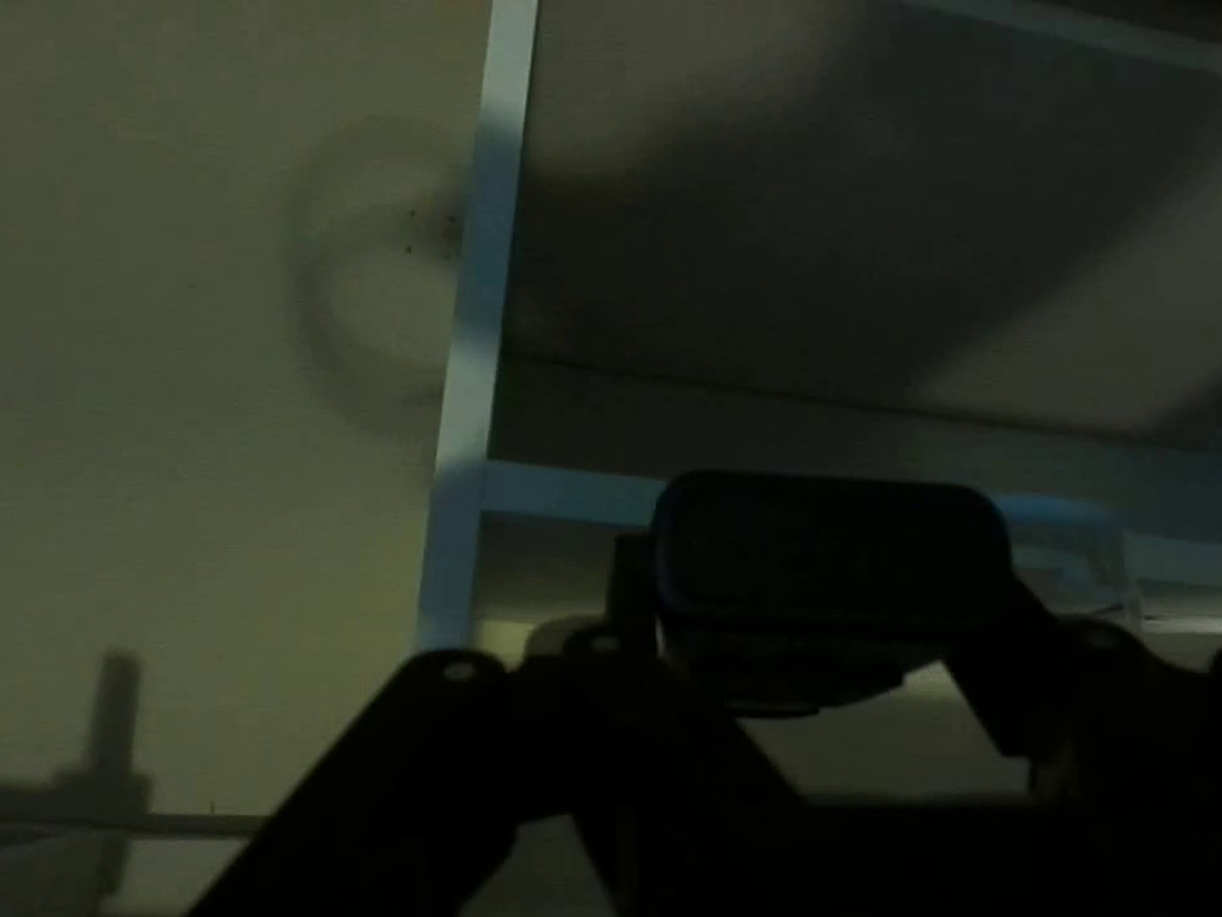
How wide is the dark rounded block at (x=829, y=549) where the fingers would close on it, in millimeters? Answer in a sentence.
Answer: The true width of the dark rounded block at (x=829, y=549) is 22 mm.
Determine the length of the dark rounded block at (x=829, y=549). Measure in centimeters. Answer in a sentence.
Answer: Taking its longest dimension, the dark rounded block at (x=829, y=549) measures about 5.1 cm.
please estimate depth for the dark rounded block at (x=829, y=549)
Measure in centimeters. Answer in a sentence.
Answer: From where the picture was taken, the dark rounded block at (x=829, y=549) is about 13.0 cm away.
